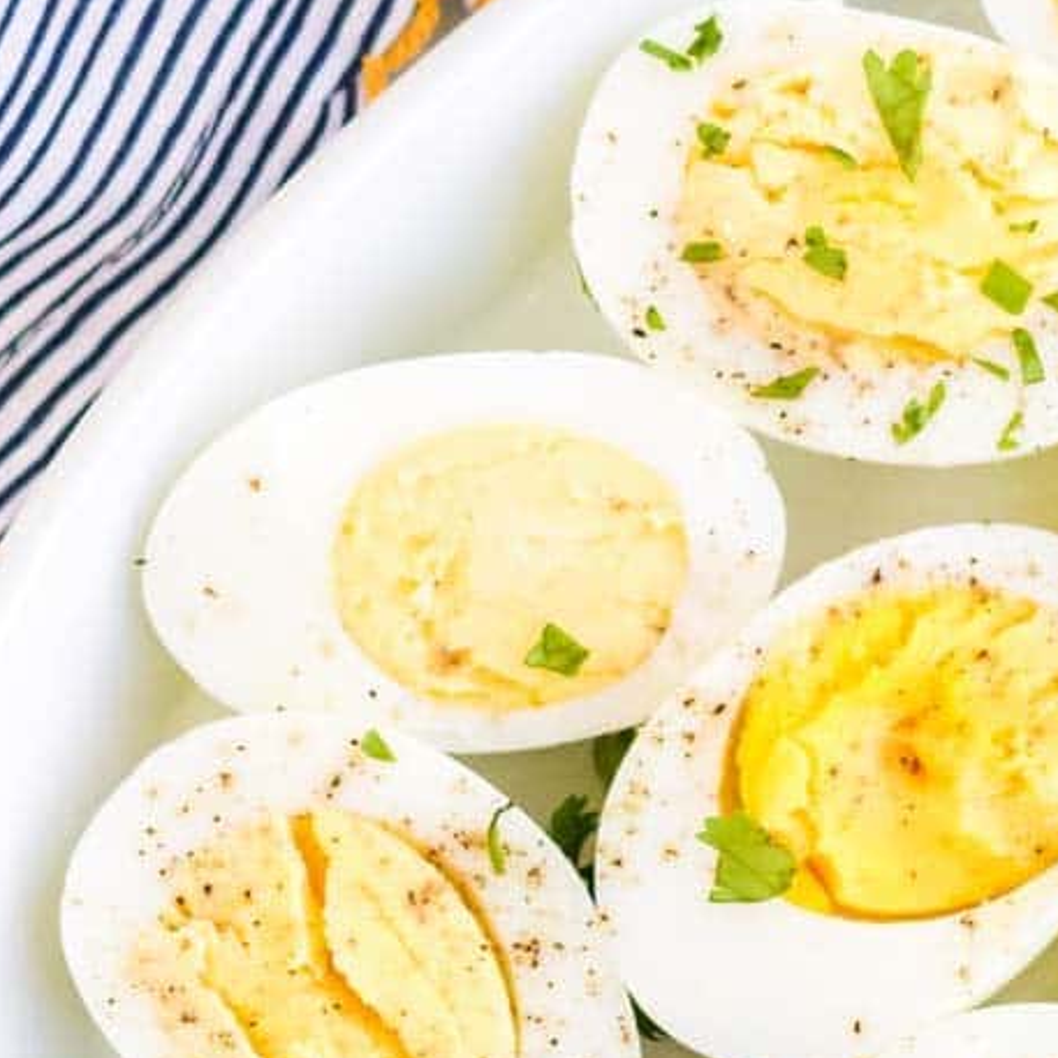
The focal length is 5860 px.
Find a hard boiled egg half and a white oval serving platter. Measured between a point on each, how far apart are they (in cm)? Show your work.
Hard boiled egg half: at (464, 549), depth ~ 54.7 cm
White oval serving platter: at (503, 278), depth ~ 56.5 cm
Offset across the image ~ 2.4 cm
Depth offset = 56.5 - 54.7 = 1.8 cm
Straight-line distance = sqrt(offset across the image**2 + depth offset**2) = sqrt(2.4**2 + 1.8**2) = 3.0 cm
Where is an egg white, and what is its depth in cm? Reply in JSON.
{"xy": [364, 417], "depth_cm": 54.5}
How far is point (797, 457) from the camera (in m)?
0.57
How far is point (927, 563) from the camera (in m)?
0.55
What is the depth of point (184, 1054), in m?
0.54
